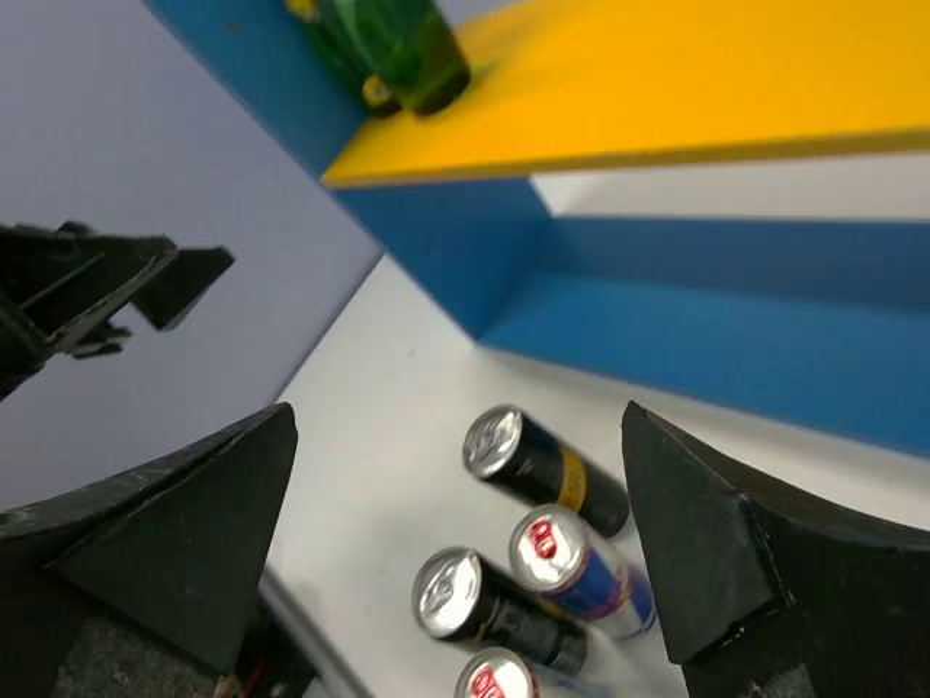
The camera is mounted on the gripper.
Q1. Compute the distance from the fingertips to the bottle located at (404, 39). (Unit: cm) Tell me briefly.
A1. The bottle located at (404, 39) is 34.8 cm away.

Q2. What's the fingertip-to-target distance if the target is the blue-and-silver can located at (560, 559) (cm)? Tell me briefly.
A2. 22.1 cm in a straight line.

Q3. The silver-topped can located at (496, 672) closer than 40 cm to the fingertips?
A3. yes

